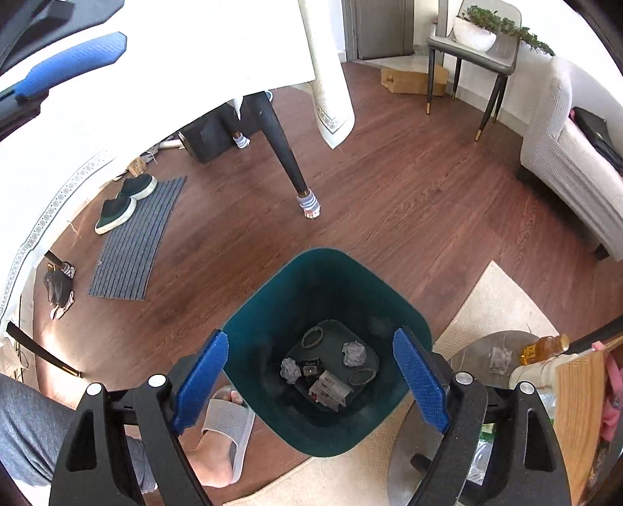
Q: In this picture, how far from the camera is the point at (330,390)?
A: 17.9 inches
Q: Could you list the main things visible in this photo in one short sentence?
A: The photo shows a dark green bin holding small pieces of litter, a table with a white cloth, a potted plant on a chair, an armchair, footwear, a striped mat and part of a person's leg.
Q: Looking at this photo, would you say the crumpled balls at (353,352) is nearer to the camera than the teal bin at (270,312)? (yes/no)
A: no
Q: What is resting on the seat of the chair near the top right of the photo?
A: A plant in a white pot
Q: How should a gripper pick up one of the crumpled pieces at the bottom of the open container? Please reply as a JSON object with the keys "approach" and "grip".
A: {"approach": "Descend from directly above, keeping clear of the container's walls.", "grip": "Close gently around the crumpled piece, then lift it straight up."}
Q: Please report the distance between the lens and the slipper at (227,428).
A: 15.5 inches
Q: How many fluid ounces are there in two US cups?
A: There are 16 US fluid ounces in two US cups.
